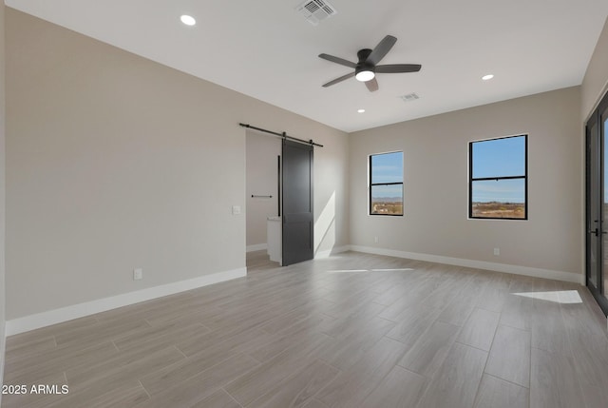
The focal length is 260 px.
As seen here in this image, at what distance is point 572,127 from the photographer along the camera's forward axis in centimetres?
395

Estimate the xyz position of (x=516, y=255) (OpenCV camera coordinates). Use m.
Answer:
(3.65, 0.88, 4.42)

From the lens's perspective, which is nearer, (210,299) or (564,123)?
(210,299)

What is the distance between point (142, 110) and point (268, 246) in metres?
3.37

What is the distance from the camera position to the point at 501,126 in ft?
14.9

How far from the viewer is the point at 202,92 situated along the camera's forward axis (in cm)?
377

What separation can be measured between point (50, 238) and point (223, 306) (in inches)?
73.6

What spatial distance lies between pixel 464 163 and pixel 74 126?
5908mm

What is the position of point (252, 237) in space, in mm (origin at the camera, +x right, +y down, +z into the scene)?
(-1390, 893, 6895)

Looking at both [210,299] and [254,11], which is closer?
[254,11]

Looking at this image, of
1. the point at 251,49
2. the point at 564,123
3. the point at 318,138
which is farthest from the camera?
the point at 318,138

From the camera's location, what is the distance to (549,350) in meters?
2.10

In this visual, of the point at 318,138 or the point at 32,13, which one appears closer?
the point at 32,13

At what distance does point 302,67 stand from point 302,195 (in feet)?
8.39

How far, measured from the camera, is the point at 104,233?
114 inches

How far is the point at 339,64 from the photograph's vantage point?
123 inches

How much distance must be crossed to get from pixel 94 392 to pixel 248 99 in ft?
13.3

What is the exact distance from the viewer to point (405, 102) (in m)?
4.58

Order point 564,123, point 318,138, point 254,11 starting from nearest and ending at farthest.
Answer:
point 254,11
point 564,123
point 318,138

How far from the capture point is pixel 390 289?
3.62 metres

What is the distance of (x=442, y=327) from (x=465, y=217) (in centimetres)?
312

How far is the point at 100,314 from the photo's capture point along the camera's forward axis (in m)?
2.81

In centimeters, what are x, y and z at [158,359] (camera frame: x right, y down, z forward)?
(-114, 122, 201)
